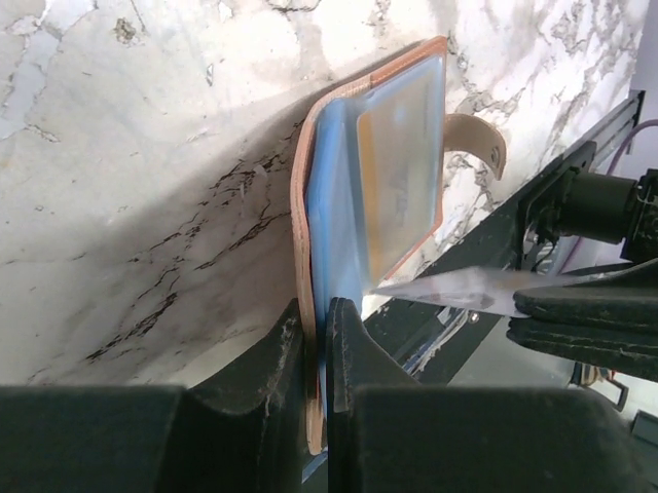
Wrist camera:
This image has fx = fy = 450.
Q1. What's the z-distance of pixel (71, 255) from the camera, in cm?
A1. 11.7 cm.

Q2. What's the z-distance of pixel (375, 97) from the camera, in cm?
A2. 17.4 cm.

Q3. What's the z-distance of pixel (559, 91) from the camera, in cm?
A3. 36.8 cm.

Q4. What's the z-distance of pixel (213, 226) from the camera, in cm?
A4. 14.7 cm.

Q5. What's the z-distance of pixel (286, 381) from the camera, in cm?
A5. 8.1 cm.

